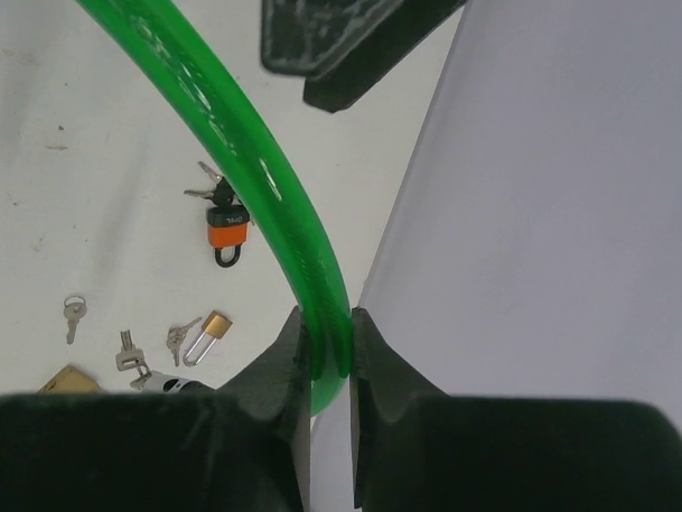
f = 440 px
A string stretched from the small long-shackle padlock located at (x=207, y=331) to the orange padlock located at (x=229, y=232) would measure 0.126m.
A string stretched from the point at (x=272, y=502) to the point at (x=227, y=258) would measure 0.471m.
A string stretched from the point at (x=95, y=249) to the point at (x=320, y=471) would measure 0.573m.
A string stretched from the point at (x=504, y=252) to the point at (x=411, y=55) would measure 0.309m.
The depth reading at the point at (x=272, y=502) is 0.064m.
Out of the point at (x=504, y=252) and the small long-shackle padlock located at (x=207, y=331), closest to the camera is the small long-shackle padlock located at (x=207, y=331).
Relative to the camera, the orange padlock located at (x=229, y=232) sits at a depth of 0.481m.
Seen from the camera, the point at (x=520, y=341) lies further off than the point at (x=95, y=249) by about 0.175m.
